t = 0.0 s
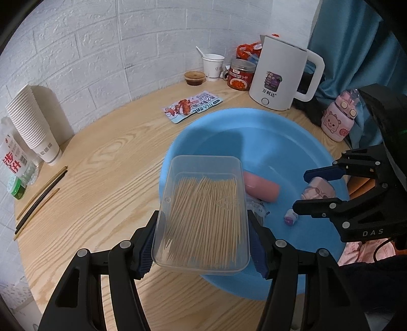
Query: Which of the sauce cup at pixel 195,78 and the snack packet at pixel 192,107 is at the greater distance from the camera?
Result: The sauce cup
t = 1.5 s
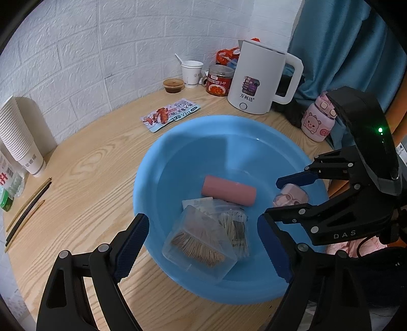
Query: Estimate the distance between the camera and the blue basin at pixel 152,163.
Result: 0.164 m
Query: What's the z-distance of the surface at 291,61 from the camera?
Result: 0.276 m
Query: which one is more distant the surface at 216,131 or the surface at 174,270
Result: The surface at 216,131
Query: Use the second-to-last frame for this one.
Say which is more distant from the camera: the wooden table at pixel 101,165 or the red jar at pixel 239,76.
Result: The red jar
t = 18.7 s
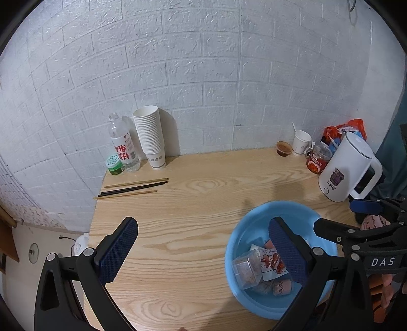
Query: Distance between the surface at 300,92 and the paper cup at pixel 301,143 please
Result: 0.183 m
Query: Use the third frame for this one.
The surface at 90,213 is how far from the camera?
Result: 0.708 m
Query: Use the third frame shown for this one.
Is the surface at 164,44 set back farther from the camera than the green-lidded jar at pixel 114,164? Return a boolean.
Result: False
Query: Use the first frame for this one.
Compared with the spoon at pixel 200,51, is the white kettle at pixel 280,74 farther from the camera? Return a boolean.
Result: False
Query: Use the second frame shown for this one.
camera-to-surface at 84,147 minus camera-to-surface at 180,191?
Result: 0.057 m
